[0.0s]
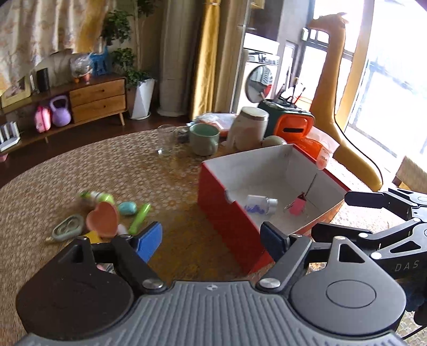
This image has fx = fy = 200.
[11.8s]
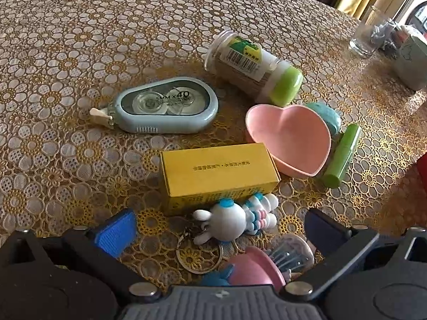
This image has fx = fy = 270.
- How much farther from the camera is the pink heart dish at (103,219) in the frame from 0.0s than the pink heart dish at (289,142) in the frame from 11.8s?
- 11.5 cm
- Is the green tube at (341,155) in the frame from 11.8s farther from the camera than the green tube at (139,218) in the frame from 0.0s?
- No
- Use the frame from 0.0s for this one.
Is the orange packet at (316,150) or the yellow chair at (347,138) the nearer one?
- The orange packet
